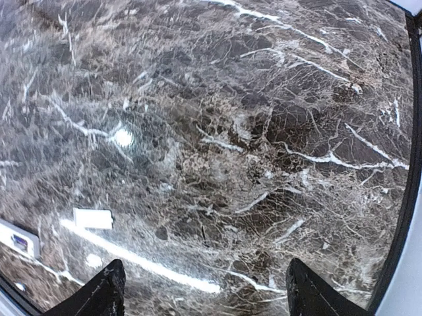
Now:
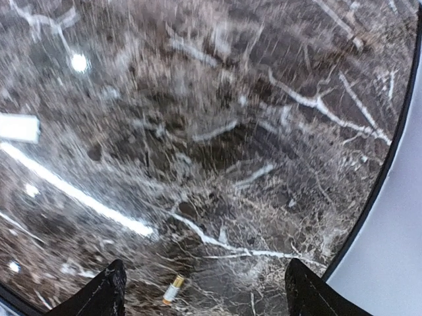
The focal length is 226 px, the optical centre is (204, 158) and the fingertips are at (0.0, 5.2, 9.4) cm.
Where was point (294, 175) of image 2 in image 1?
[323, 223]
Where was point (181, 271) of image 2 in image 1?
[242, 315]
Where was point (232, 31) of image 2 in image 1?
[248, 119]
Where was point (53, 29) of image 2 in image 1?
[107, 139]
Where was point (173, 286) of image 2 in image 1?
out of view
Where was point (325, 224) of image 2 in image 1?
[360, 256]
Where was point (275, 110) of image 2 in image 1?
[296, 175]
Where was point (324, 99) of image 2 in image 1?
[336, 153]
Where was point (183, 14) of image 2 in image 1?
[208, 115]
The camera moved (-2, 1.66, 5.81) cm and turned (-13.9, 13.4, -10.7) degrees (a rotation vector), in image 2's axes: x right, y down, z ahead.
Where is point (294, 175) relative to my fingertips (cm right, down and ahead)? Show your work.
Same point in image 1: (323, 223)
Lens distortion: too large to triangulate
Estimated depth ≈ 20.9 cm
Right of the camera ≈ 8.8 cm
Down from the camera ≈ 1.7 cm
Offset = (right, down, depth) - fingertips = (8.8, 1.7, 20.9) - (0.0, 5.2, 9.4) = (8.8, -3.5, 11.5) cm
Between the fingers? no
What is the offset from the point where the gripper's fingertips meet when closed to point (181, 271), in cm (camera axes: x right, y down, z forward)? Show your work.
Same point in image 1: (242, 315)
Lens distortion: too large to triangulate
Estimated depth ≈ 21.1 cm
Right of the camera ≈ -2.4 cm
Down from the camera ≈ 11.6 cm
Offset = (right, down, depth) - fingertips = (-2.4, 11.6, 21.1) - (0.0, 5.2, 9.4) = (-2.4, 6.4, 11.7) cm
Between the fingers? no
